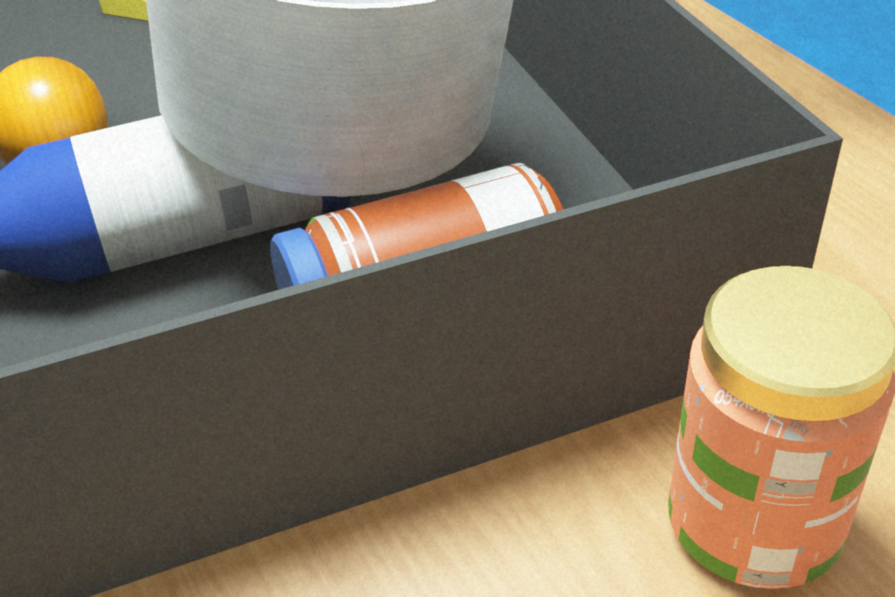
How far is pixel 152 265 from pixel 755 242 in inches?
11.88

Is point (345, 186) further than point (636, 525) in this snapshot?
Yes

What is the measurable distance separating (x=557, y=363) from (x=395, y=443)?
2.86 inches

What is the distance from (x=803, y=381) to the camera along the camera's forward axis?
35.3 cm

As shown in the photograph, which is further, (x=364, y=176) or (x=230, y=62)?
(x=364, y=176)

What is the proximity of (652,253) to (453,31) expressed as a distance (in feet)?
0.41

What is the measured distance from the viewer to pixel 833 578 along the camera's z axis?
0.42 metres

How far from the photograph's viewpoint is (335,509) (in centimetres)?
45.5

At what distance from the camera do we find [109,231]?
1.727ft

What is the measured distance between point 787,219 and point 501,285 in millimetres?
126

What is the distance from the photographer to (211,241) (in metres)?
0.56

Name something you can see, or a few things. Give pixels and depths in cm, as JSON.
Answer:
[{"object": "jar", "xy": [779, 424], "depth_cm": 36.3}]

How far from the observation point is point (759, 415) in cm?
36.5

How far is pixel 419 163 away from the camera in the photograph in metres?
0.51

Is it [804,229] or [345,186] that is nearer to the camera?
[804,229]

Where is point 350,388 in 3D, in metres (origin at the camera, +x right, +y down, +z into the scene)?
(-0.036, 0.033, 0.415)

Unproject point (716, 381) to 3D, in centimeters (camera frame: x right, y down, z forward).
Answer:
(9.0, 2.8, 37.6)

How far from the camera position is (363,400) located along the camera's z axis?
42.1cm
